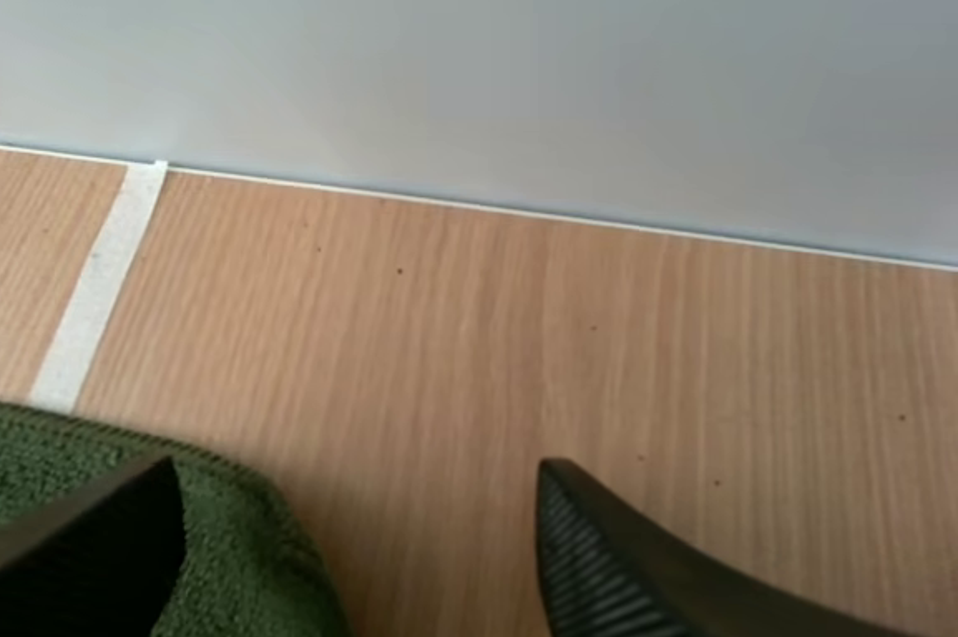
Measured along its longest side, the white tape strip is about 7 cm.
